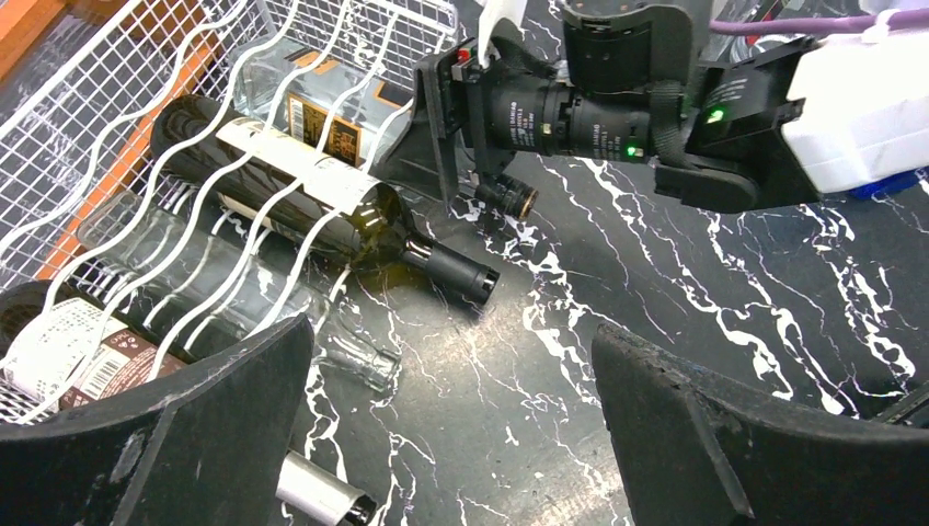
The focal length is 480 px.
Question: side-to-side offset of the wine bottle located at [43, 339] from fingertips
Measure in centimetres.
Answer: Left 27cm.

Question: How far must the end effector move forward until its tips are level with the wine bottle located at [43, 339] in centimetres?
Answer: Approx. 8cm.

